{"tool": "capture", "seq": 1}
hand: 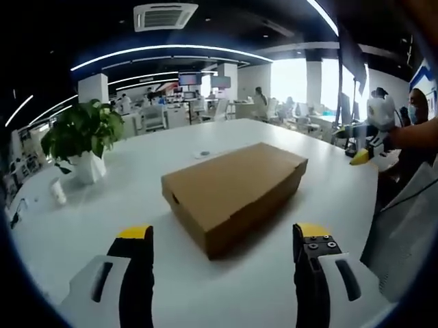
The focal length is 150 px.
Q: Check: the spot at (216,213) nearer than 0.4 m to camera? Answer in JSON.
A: {"result": true}
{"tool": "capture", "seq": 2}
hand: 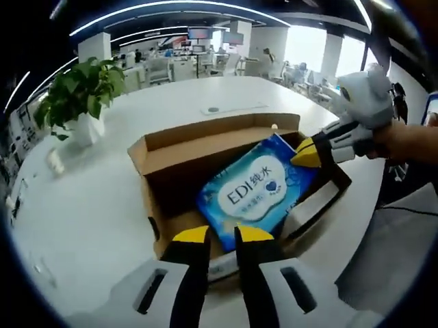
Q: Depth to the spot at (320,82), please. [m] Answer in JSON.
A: {"result_m": 3.00}
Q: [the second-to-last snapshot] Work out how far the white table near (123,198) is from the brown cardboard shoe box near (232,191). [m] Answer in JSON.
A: {"result_m": 0.31}
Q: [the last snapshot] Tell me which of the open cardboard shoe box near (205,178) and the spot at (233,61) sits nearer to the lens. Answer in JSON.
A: {"result": "open cardboard shoe box near (205,178)"}
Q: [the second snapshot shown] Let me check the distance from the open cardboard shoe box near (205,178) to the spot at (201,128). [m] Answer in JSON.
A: {"result_m": 0.16}
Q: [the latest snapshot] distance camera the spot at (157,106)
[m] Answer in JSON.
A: {"result_m": 0.53}
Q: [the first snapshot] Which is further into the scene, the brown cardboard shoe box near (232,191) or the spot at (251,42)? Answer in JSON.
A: {"result": "spot at (251,42)"}
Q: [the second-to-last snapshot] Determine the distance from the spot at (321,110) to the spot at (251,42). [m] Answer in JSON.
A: {"result_m": 3.07}
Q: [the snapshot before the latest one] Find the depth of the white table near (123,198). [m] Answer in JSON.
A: {"result_m": 0.32}
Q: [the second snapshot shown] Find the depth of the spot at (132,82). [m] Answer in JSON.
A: {"result_m": 2.10}
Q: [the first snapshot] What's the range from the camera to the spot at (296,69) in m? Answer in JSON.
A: {"result_m": 3.93}
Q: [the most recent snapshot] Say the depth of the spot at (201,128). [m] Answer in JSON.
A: {"result_m": 0.34}
